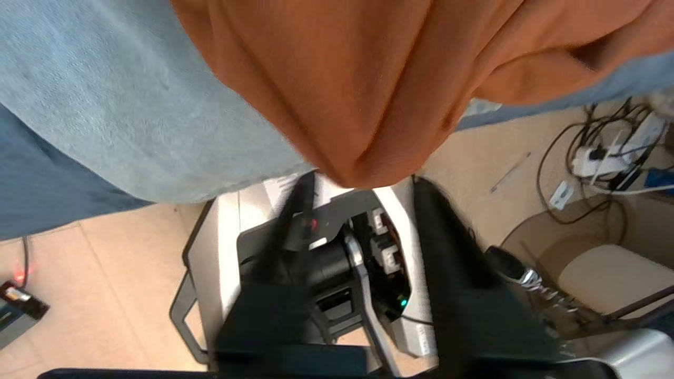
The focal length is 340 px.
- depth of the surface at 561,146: 108.8cm
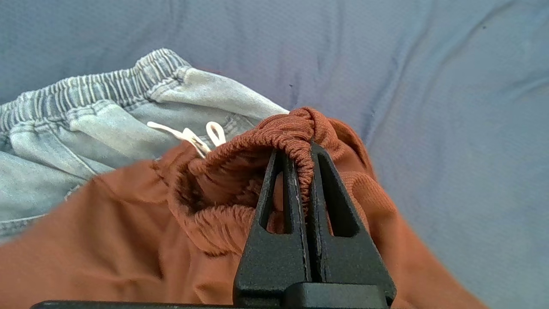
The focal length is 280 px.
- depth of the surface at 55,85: 27.9cm
